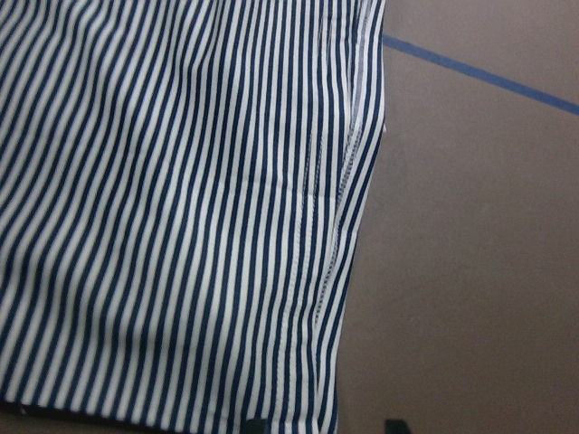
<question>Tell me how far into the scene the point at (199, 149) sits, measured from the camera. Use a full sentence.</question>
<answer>The camera sees the point at (199, 149) at a depth of 23.8 cm.</answer>
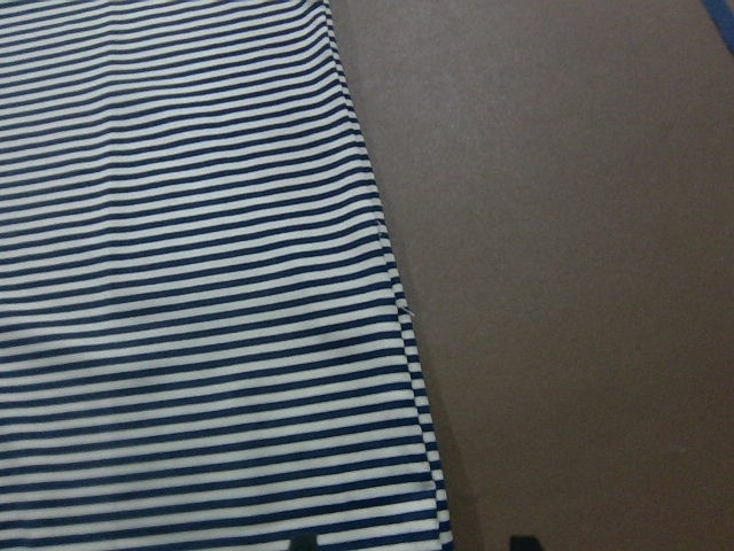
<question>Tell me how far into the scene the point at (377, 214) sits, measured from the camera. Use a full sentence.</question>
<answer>The camera sees the point at (377, 214) at a depth of 21.7 cm.</answer>
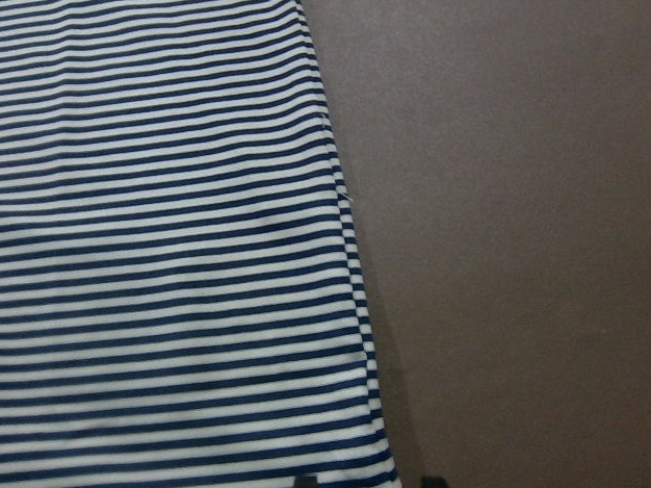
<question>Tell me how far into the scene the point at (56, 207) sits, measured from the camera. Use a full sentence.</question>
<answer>The camera sees the point at (56, 207) at a depth of 20.2 cm.</answer>
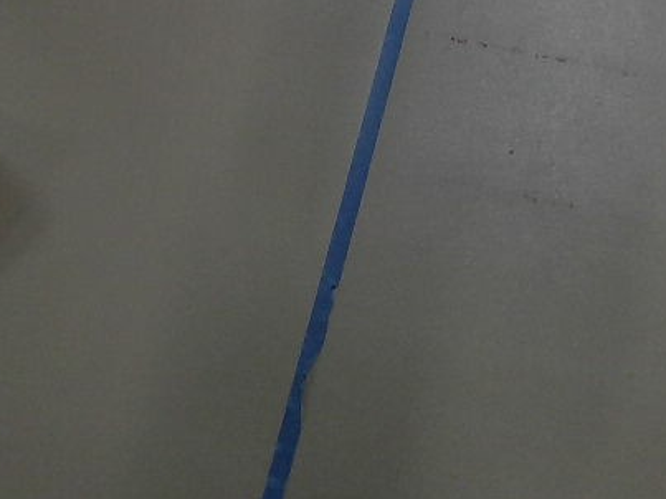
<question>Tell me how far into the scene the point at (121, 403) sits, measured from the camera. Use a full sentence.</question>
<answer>The camera sees the point at (121, 403) at a depth of 39.5 cm.</answer>
